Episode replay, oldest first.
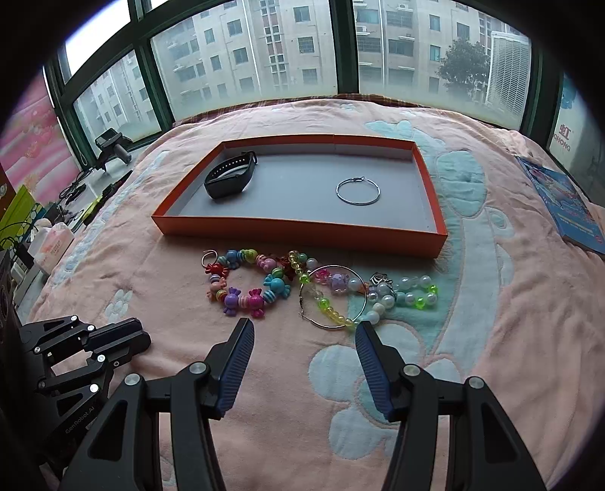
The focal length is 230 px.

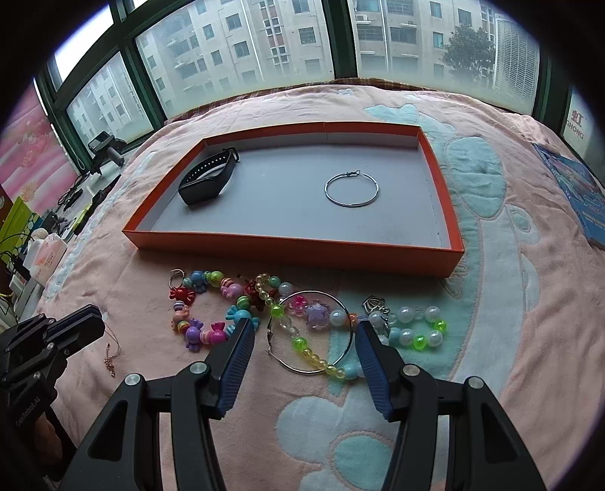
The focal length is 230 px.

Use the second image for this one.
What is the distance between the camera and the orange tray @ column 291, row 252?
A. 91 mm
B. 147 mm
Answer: B
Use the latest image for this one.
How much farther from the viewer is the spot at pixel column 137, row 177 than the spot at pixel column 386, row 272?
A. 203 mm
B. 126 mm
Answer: A
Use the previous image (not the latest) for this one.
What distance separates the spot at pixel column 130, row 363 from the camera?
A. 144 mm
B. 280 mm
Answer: A
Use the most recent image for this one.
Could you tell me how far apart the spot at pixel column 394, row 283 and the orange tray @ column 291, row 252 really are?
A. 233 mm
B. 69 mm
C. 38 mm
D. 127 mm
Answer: B
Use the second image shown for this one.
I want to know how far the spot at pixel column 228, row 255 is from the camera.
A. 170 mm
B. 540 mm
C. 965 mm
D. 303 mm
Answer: A
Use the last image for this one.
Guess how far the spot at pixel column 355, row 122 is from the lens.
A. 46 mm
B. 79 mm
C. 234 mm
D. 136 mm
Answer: C
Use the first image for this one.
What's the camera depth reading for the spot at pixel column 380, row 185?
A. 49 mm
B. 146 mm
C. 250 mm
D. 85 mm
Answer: C
